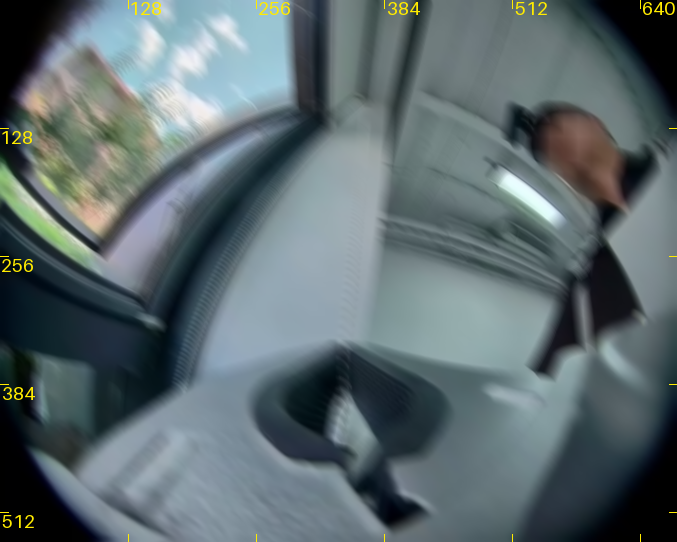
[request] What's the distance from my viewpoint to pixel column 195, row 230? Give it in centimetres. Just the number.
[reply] 18.0
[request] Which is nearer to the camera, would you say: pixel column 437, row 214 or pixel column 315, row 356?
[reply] pixel column 315, row 356
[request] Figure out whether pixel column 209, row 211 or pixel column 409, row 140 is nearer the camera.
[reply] pixel column 209, row 211
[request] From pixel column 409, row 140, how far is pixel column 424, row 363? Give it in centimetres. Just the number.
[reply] 175.5
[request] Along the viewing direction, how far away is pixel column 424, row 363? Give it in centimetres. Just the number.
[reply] 7.1
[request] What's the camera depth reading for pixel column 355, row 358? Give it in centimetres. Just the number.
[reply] 8.9
